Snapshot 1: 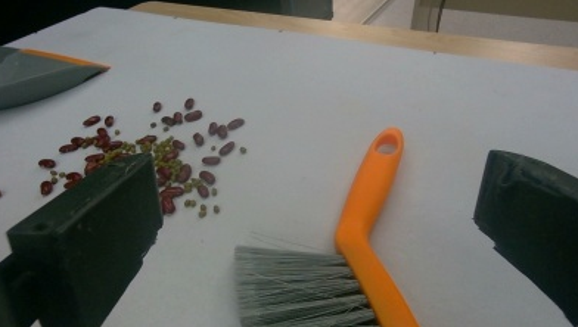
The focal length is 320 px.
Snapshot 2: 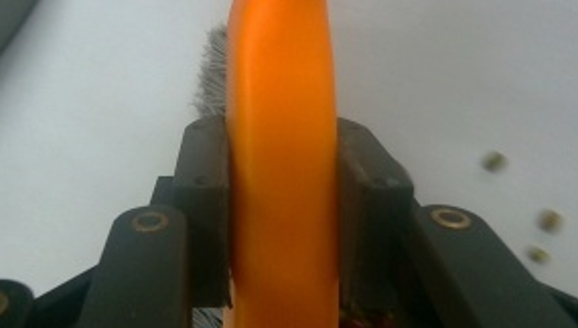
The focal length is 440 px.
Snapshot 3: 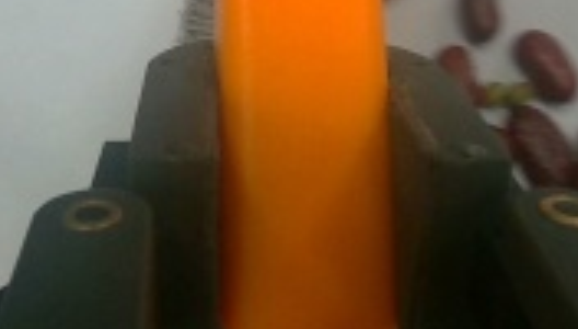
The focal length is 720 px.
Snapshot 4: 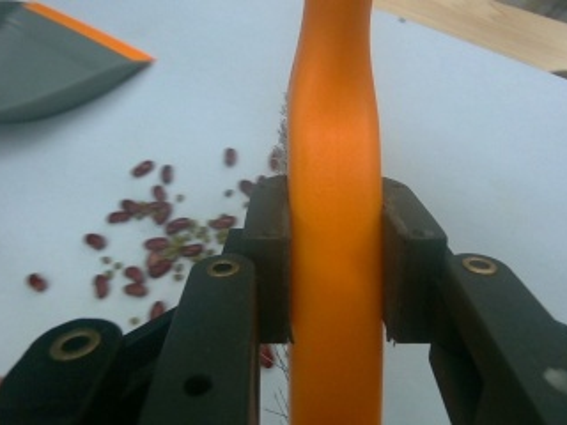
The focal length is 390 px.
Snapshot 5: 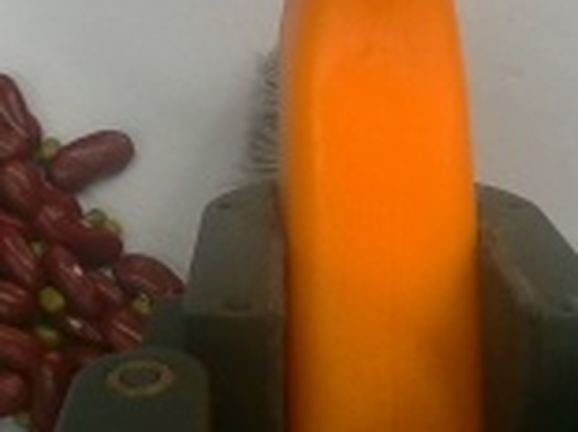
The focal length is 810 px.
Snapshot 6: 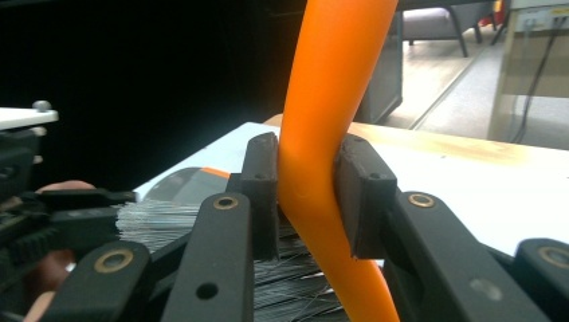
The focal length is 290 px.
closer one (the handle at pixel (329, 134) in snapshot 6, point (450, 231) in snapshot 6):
Point (450, 231) in snapshot 6.
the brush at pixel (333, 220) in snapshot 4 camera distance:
0.074 m.
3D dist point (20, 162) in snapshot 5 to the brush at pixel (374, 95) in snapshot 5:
0.096 m.
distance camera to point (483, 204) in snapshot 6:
0.319 m.
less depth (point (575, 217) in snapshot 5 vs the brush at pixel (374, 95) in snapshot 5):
The brush at pixel (374, 95) in snapshot 5.
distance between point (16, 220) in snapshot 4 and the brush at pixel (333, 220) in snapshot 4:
0.277 m.
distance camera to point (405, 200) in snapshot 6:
0.073 m.
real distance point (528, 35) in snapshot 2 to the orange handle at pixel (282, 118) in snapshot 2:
0.089 m.
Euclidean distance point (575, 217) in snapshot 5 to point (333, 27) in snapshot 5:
0.109 m.
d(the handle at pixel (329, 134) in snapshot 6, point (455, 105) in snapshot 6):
2.234 m.
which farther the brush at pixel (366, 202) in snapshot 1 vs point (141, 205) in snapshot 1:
The brush at pixel (366, 202) in snapshot 1.
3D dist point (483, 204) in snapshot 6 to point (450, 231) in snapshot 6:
0.318 m.
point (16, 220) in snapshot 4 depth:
0.272 m.
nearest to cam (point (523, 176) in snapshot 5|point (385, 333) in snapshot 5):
Point (385, 333) in snapshot 5.
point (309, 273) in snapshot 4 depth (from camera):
0.076 m.
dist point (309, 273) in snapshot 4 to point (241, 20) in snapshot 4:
0.350 m.
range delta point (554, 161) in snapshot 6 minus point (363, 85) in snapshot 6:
0.295 m.
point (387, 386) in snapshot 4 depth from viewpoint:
0.197 m.
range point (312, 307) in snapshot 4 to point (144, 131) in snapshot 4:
0.266 m.
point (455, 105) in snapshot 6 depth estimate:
1.967 m.
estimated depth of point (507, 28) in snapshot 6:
1.182 m.
